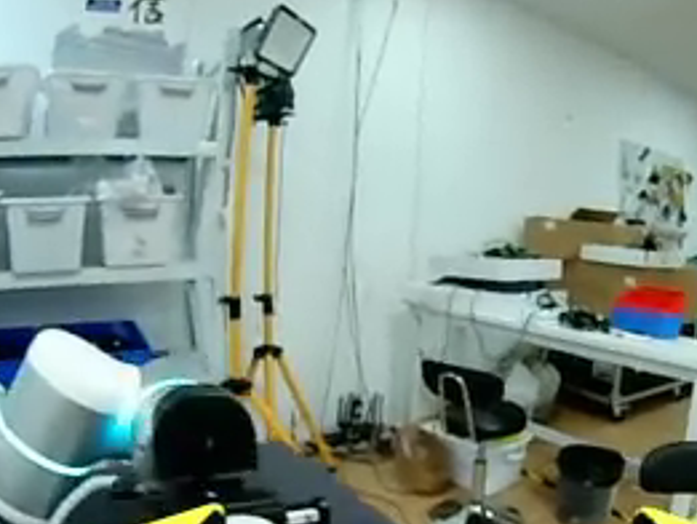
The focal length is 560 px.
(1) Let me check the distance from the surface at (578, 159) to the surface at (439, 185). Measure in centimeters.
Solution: 120.7 centimeters
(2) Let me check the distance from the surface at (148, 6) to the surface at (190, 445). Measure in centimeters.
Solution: 233.7 centimeters
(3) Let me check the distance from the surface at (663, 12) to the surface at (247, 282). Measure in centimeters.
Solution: 287.1 centimeters
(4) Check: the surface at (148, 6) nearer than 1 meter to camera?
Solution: no
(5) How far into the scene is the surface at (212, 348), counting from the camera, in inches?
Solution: 88.4 inches
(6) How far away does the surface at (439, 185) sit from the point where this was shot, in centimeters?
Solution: 294.9 centimeters
